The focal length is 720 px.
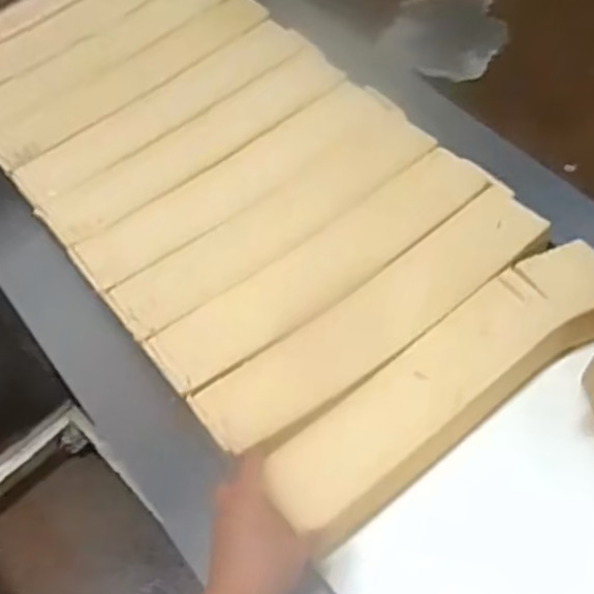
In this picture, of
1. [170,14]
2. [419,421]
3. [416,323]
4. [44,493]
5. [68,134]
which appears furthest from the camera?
[44,493]

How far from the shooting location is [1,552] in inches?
62.83

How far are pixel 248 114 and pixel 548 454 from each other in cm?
50.8

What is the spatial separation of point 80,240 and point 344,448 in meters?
0.382

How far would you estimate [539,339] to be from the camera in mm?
618

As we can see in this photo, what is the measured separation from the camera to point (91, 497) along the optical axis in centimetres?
166.9

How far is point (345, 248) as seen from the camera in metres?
0.715

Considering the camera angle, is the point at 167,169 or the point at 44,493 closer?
the point at 167,169

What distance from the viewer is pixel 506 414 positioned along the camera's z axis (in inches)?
25.97

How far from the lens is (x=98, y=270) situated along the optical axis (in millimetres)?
753

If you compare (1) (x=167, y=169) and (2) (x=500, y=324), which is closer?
(2) (x=500, y=324)

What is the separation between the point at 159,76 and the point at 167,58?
1.42 inches

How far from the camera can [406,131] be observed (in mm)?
793

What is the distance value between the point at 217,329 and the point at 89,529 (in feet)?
3.867

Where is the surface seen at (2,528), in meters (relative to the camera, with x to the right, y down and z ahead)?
(-0.684, 0.540, 1.616)

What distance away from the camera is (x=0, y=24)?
1.104 metres

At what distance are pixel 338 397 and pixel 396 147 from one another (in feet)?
0.976

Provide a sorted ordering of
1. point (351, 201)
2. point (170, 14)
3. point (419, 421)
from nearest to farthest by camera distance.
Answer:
point (419, 421)
point (351, 201)
point (170, 14)

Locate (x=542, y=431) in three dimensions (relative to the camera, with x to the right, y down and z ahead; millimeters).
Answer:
(224, 124, 643)

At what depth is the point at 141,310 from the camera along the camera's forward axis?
712 mm

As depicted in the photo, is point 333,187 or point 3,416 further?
point 3,416

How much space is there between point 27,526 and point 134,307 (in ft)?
3.803

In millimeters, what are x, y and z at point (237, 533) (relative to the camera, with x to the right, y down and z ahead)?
(-41, 162, 473)
